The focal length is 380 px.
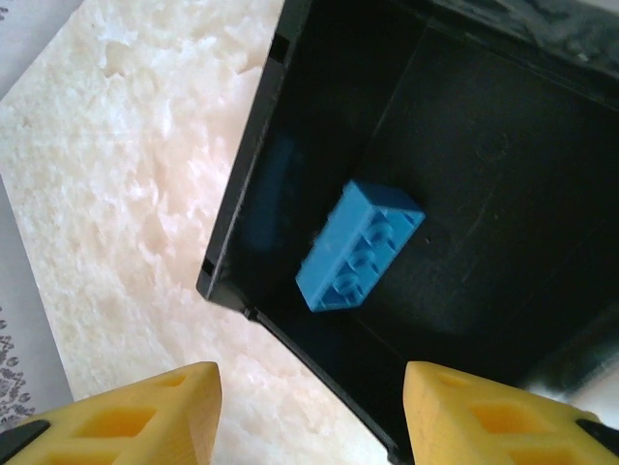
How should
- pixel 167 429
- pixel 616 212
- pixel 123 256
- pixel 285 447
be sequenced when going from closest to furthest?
pixel 167 429 < pixel 616 212 < pixel 285 447 < pixel 123 256

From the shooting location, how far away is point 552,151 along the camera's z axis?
143 mm

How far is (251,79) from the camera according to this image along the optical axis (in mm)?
224

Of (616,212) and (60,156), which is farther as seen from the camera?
(60,156)

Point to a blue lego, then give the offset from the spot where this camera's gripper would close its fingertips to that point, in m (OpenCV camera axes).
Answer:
(360,244), offset (0.022, -0.032, 0.075)

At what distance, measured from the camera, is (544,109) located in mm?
141

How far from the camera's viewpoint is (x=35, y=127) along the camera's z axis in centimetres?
42.4

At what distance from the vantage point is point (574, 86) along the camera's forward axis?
12.9 centimetres

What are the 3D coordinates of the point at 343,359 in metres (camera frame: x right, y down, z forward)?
(0.017, 0.062, 0.192)

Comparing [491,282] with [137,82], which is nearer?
[491,282]

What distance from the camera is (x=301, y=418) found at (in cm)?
26.9

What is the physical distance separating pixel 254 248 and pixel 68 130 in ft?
1.062

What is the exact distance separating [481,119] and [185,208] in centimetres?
21.7

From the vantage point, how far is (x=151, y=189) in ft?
1.030

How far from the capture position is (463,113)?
0.157 metres

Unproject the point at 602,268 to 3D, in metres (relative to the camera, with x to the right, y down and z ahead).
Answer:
(0.109, 0.012, 0.141)

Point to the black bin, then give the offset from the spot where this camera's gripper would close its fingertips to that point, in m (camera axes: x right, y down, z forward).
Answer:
[251, 174], offset (-0.021, -0.057, 0.041)

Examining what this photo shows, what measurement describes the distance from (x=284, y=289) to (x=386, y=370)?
0.068 metres

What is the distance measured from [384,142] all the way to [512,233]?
0.227 ft
